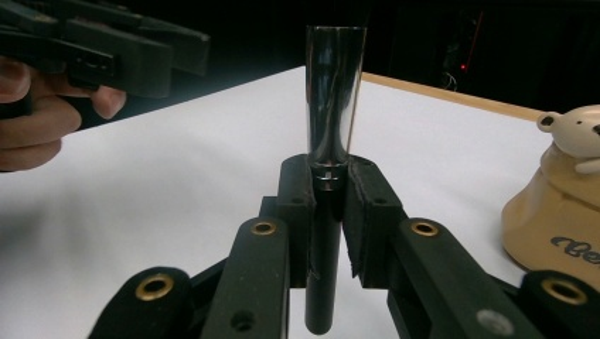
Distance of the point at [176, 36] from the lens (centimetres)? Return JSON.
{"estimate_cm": 17.9}
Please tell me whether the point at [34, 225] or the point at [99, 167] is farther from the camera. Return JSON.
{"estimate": "point at [99, 167]"}
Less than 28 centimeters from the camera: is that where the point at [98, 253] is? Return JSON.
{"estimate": true}
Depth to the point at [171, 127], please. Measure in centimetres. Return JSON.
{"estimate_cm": 38.5}
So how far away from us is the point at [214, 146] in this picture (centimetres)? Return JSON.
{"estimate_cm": 34.1}
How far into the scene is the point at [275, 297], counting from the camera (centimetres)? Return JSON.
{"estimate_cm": 5.1}
